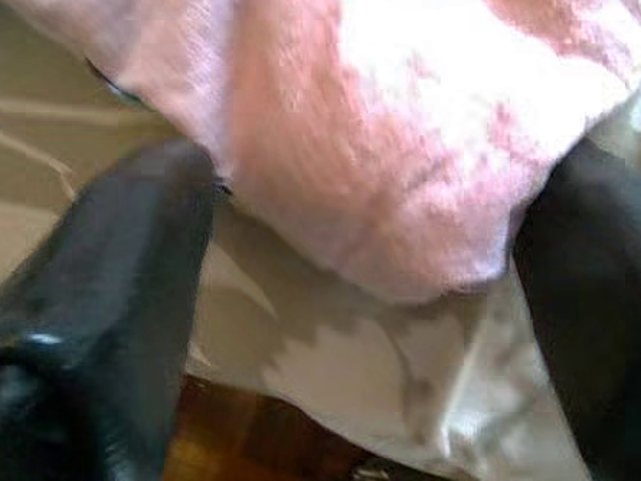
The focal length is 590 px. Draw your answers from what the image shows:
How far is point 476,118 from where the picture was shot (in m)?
0.074

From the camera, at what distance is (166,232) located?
0.243ft

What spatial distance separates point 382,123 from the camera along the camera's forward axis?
0.074 meters

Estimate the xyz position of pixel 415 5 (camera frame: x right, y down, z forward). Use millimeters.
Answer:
(13, -32, 78)

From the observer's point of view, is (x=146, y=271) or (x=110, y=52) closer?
(x=146, y=271)

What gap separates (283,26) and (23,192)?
76mm

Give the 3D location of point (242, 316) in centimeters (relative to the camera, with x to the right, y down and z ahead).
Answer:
(-1.6, 1.6, 12.1)

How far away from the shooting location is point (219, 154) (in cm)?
9.1

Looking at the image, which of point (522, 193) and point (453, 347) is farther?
point (453, 347)

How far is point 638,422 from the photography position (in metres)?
0.064

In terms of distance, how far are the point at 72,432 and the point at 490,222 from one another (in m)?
0.055

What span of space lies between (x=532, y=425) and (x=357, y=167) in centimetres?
7.1

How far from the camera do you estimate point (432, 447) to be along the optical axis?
0.409 ft

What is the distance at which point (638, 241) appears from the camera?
65 mm

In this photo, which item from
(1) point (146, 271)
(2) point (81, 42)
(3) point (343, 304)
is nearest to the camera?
(1) point (146, 271)

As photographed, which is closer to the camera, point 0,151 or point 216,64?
point 216,64

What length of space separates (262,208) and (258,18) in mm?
28

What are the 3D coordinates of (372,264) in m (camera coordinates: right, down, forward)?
(0.007, 0.003, 0.084)

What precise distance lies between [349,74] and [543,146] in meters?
0.027

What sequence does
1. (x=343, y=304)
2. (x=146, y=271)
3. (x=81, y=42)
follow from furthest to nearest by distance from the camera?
(x=343, y=304), (x=81, y=42), (x=146, y=271)

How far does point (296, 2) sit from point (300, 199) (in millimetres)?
26

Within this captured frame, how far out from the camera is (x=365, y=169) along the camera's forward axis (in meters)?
0.075

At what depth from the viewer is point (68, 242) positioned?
0.065m
